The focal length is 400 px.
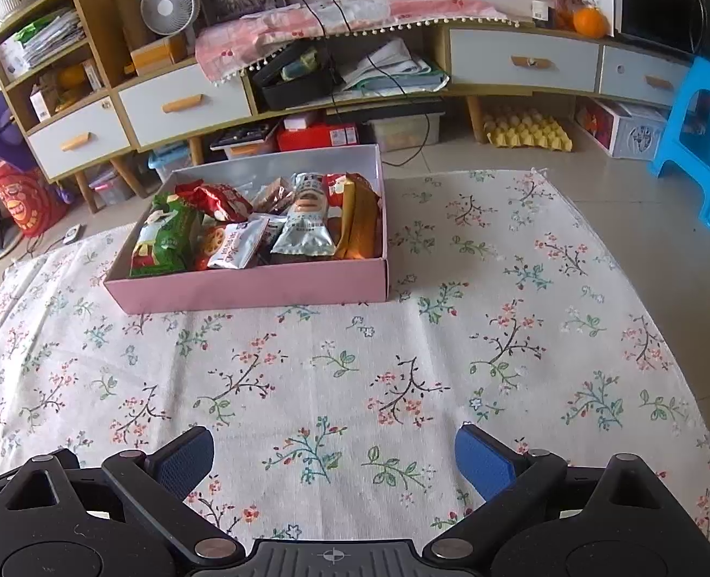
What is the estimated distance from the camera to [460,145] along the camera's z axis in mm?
1154

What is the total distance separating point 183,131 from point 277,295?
954mm

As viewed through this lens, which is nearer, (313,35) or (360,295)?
(360,295)

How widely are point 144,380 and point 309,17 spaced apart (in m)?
0.985

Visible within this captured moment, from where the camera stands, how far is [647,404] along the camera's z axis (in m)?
0.224

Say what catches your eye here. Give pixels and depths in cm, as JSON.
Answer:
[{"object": "pink box", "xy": [254, 289], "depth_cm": 31.7}]

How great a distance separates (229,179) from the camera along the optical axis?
0.453m

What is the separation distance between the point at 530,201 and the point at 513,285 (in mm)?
136

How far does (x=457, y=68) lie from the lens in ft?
3.134

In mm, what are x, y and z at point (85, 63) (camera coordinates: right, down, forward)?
(-833, -751, 926)

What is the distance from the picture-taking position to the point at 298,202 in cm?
34.3

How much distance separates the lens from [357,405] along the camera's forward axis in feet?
0.856

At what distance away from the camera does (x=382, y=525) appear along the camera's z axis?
0.662 feet

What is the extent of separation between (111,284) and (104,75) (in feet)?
3.135

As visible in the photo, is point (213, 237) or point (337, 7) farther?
point (337, 7)

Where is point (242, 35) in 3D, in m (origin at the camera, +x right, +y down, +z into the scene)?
(-0.281, -0.675, 0.887)

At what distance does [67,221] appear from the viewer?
1.223 m

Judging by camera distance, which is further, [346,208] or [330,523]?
[346,208]
